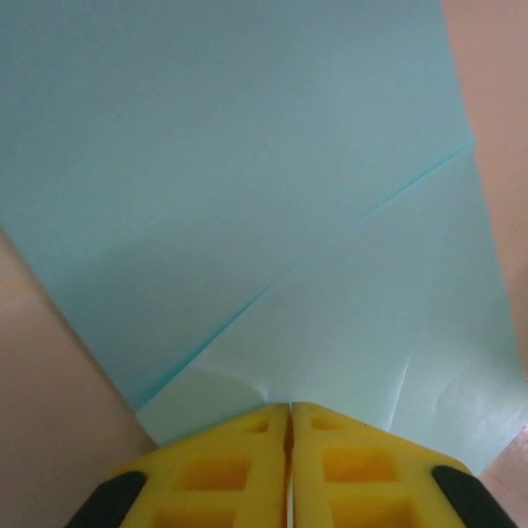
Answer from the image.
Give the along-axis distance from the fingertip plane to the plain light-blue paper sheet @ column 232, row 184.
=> 0.009 meters
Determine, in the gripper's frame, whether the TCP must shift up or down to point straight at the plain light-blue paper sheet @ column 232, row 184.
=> up
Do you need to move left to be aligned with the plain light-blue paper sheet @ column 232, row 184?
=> yes
